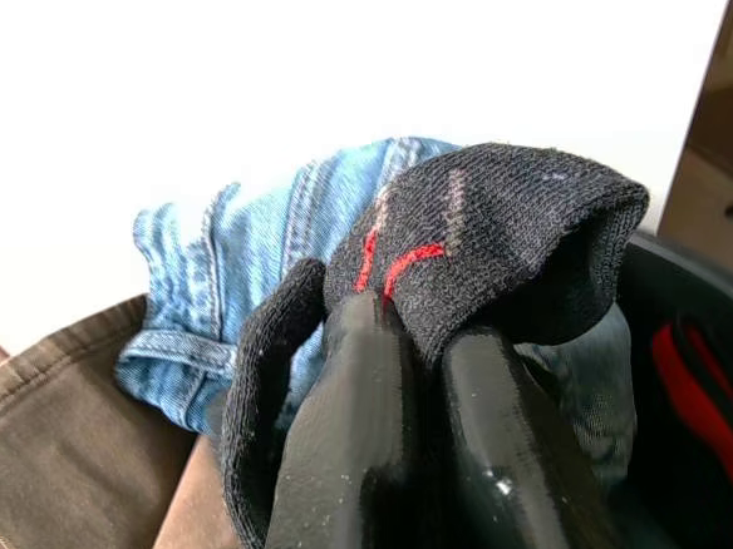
From where the picture was taken, the brown garment at column 59, row 461 is about 18.9 centimeters away.
From the lens, the bucket at column 692, row 384 is about 21.6 centimeters away.
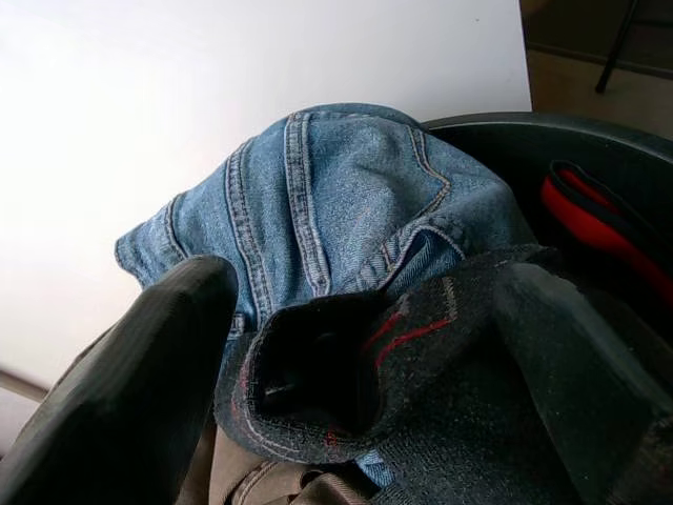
From where the picture was taken, the jeans at column 337, row 200 is about 21.6 centimeters away.
From the lens, the surface at column 331, row 253 is about 21.7 centimeters away.
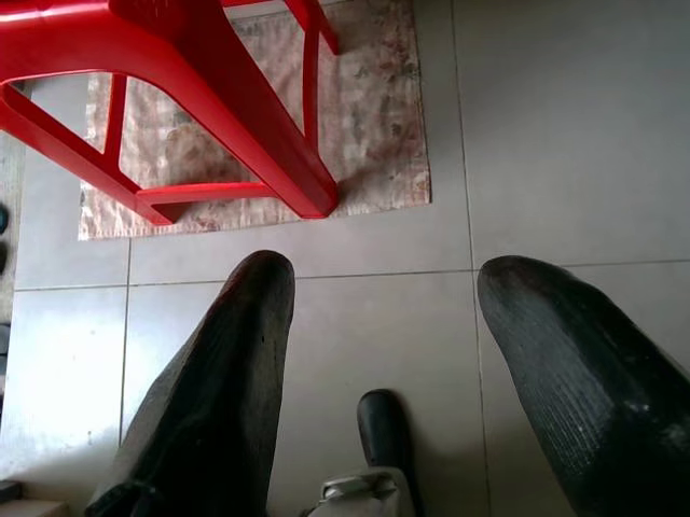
From where the picture was taken, the surface at column 455, row 181 is about 68.4 centimeters away.
From the lens, the red plastic stool at column 206, row 91 is about 38.2 centimeters away.
